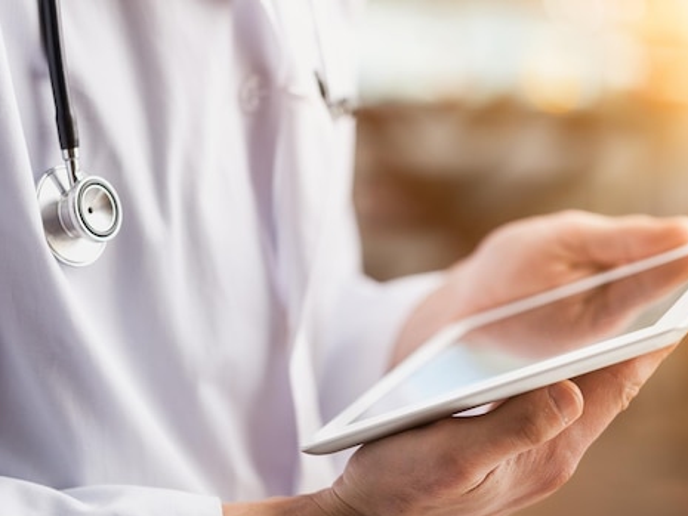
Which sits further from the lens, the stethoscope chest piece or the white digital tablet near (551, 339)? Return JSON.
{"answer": "white digital tablet"}
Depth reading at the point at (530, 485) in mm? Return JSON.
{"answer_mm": 609}
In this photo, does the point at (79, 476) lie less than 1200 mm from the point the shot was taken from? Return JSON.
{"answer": true}
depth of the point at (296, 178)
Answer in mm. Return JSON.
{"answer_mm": 691}
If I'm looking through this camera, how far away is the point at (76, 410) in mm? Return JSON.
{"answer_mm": 612}
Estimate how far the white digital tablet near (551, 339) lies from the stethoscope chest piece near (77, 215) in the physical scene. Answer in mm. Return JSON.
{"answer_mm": 237}
